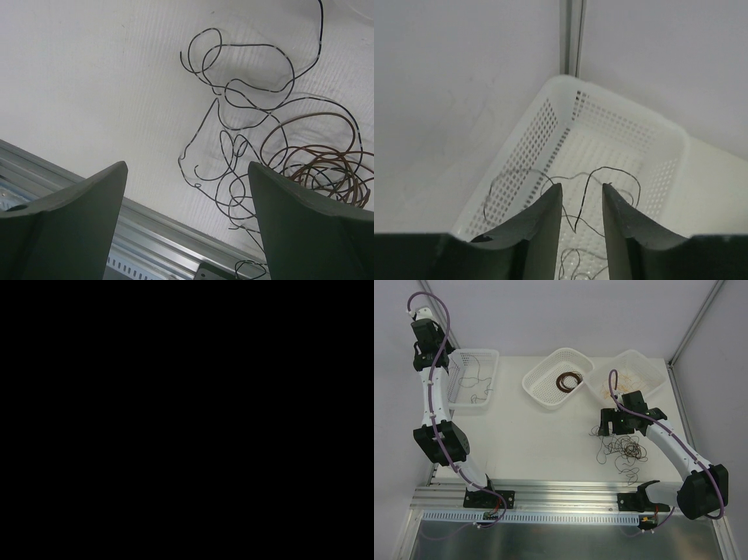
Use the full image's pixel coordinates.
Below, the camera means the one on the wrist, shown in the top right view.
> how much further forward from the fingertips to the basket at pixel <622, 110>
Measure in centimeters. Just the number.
27
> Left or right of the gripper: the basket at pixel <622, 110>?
right
